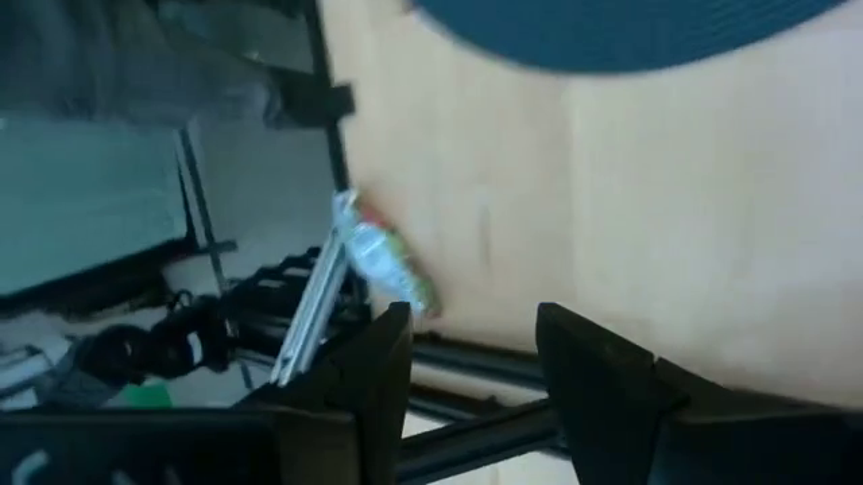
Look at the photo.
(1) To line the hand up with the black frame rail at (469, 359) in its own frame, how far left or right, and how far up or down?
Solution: 1.9 centimeters to the right; 15.3 centimeters down
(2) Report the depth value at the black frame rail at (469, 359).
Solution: 34.8 centimeters
